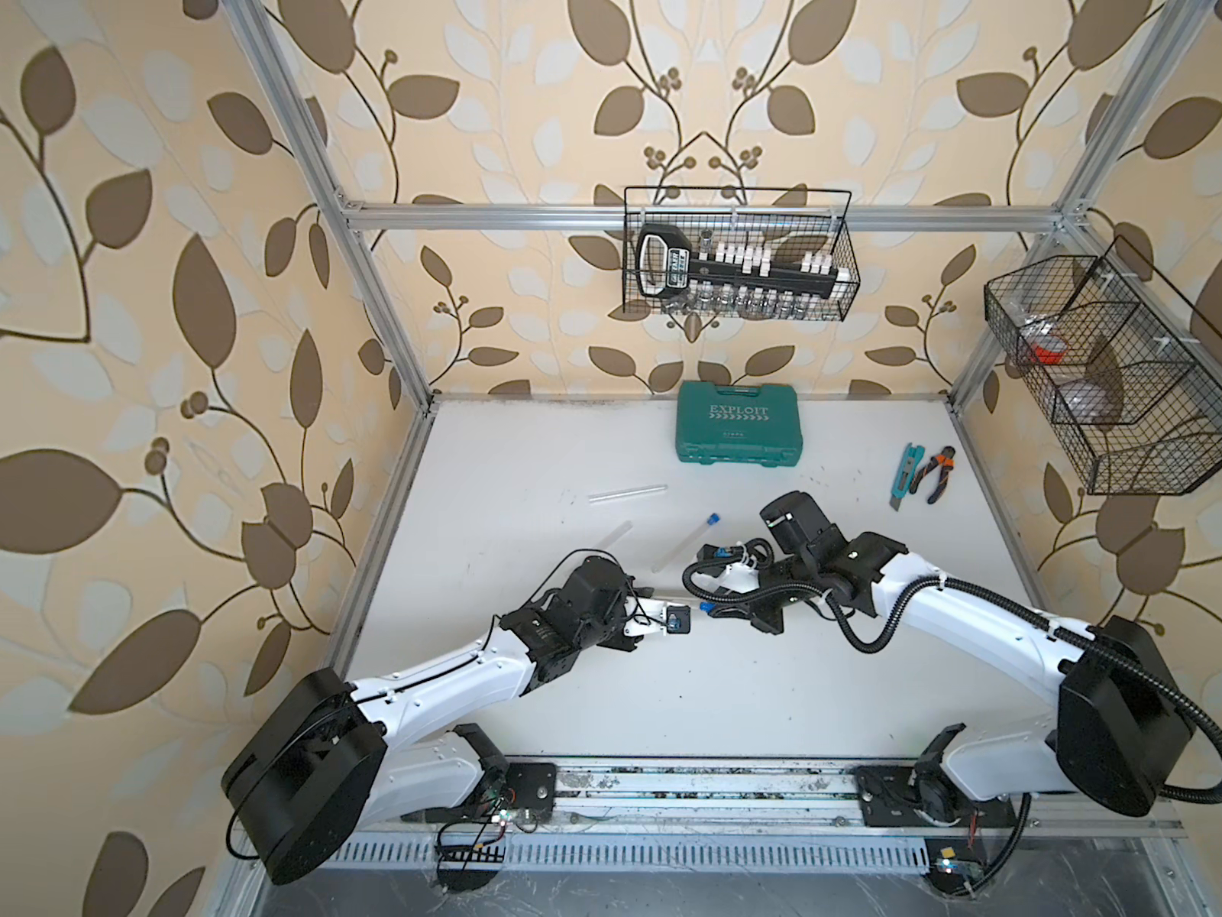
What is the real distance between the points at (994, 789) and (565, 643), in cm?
48.5
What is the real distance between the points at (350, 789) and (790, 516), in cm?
47.8
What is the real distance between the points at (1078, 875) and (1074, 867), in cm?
0.9
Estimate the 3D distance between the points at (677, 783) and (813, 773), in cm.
19.0
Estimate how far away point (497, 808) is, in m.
0.72
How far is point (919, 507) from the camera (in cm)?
105.2
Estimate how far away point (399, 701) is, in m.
0.47
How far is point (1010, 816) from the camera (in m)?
0.74
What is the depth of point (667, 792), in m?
0.77
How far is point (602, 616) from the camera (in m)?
0.67
